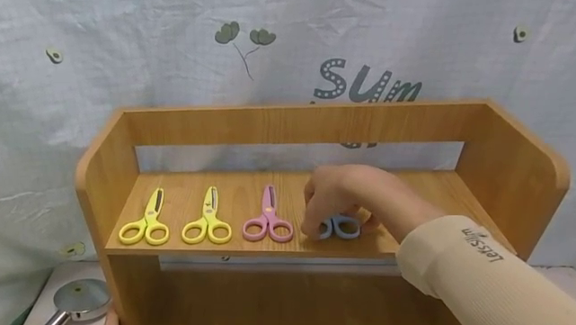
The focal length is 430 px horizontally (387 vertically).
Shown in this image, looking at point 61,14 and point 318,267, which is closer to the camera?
point 61,14

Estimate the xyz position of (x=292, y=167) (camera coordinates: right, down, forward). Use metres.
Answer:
(0.006, 0.009, 0.703)

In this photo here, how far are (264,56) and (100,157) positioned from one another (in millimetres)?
250

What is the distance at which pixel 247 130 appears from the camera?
0.61 metres

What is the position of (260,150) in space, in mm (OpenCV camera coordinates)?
(-44, -20, 688)

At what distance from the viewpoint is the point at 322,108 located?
61.0 centimetres

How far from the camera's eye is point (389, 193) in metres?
0.39

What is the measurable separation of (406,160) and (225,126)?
291 millimetres

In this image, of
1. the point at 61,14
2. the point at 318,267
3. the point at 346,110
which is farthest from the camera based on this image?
the point at 318,267

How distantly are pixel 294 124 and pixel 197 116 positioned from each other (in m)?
0.14

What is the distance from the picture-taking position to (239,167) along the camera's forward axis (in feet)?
2.30

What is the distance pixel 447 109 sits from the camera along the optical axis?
627 millimetres

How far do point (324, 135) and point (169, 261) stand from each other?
0.41 metres

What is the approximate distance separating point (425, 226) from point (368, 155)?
1.205ft

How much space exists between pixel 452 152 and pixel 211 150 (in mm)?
366

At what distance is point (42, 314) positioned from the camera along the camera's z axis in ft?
2.12

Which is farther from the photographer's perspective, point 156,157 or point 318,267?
point 318,267

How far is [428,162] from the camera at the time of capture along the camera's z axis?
0.72 meters

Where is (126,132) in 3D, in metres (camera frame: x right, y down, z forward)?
(-0.225, -0.049, 0.583)

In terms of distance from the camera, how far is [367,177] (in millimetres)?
413

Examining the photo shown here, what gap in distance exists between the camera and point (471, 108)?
2.047ft

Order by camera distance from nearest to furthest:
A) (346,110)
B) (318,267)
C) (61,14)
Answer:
1. (61,14)
2. (346,110)
3. (318,267)

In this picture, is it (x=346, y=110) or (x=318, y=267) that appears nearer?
(x=346, y=110)
